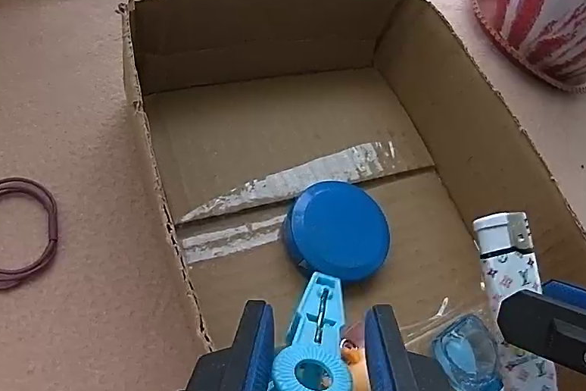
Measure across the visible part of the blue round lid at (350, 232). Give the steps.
Real span: about 5.0 cm
Endpoints: (286, 217), (389, 242)
Apparent span = sqrt((389 - 286)^2 + (242 - 217)^2) = 106 px
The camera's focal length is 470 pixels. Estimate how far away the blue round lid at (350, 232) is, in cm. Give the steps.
Distance from the camera = focal length * real span / apparent span = 470 * 5.0 / 106 = 22.2 cm
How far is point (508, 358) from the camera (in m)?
0.164
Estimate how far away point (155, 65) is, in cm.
21.8
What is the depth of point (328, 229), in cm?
20.7
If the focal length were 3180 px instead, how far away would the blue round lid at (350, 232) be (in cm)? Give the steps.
Distance from the camera = focal length * real span / apparent span = 3180 * 5.0 / 106 = 150.0 cm
